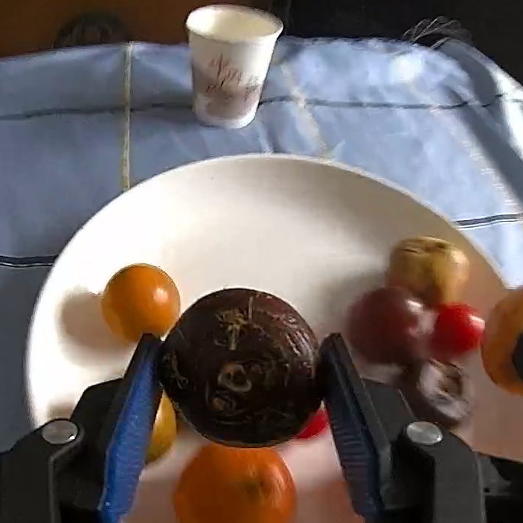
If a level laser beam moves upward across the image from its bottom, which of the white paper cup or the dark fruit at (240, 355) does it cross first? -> The dark fruit
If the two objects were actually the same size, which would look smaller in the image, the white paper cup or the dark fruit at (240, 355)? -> The white paper cup
